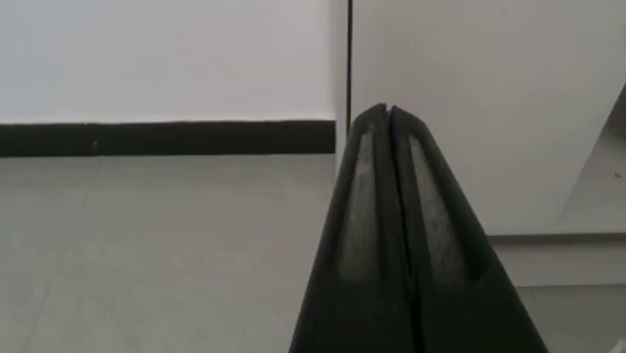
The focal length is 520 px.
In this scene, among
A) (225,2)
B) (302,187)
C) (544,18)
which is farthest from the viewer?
(302,187)

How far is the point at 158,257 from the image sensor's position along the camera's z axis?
0.645m

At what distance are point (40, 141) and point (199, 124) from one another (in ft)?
0.717

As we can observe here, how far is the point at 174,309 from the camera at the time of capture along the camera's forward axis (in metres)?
0.607

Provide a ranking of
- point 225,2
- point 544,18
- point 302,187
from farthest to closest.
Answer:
point 302,187, point 225,2, point 544,18

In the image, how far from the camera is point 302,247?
643 mm

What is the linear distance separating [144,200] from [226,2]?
0.923ft

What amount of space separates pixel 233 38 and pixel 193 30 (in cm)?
4.5

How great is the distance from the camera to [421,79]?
14.23 inches

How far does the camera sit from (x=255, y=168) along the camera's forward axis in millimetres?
709

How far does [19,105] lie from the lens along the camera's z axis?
0.680 meters

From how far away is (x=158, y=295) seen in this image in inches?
24.32

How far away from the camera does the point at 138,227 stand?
67.0 cm

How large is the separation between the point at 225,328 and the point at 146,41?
34.1 centimetres

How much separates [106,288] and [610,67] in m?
0.568

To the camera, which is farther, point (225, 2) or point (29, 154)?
point (29, 154)

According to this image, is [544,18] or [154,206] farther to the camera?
[154,206]

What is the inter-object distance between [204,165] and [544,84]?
1.556 feet

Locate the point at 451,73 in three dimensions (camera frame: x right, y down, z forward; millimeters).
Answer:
(98, -73, 357)

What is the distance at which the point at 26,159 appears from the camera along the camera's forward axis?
734 millimetres

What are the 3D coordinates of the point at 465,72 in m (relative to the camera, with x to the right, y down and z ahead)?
(0.108, -0.074, 0.356)

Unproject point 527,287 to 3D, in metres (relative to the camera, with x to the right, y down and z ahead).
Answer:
(0.250, 0.129, 0.594)
